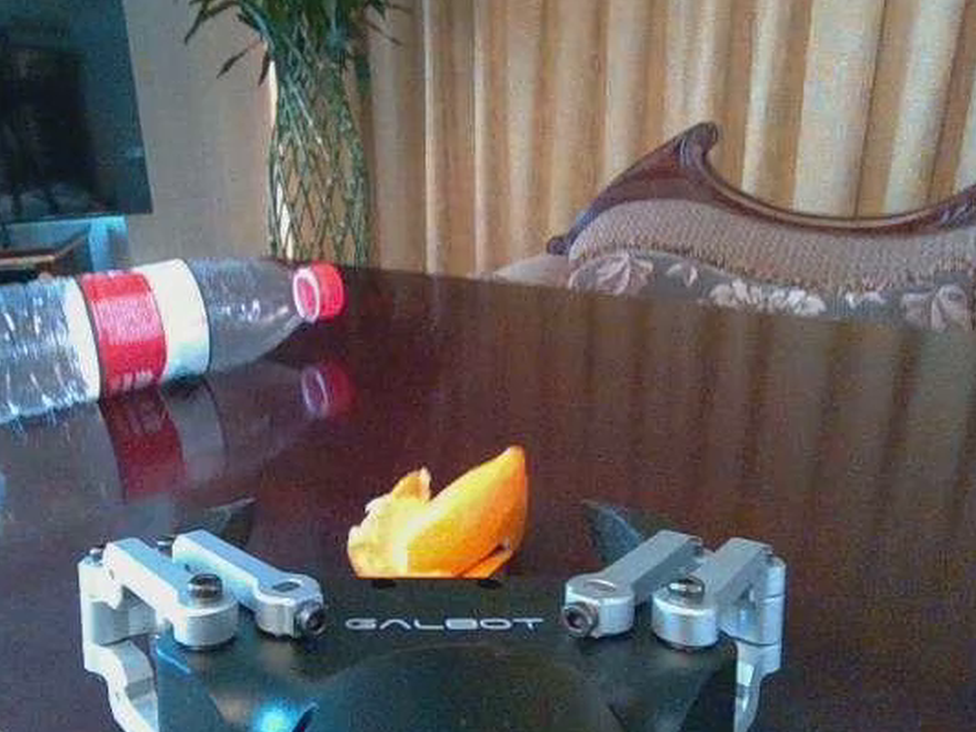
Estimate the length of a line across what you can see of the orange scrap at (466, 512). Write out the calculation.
True size ~ 4.6 cm
Opposite edges: (366, 512), (527, 512)
Size in the image = 527 - 366 = 161 px
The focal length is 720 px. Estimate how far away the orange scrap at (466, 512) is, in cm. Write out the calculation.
Depth = focal length * true size / size in the image = 720 * 4.6 / 161 = 20.6 cm
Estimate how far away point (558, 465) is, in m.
0.274
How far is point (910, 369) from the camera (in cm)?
33.2
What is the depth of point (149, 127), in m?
2.512
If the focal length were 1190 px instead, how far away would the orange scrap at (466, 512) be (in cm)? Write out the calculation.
Depth = focal length * true size / size in the image = 1190 * 4.6 / 161 = 34.0 cm
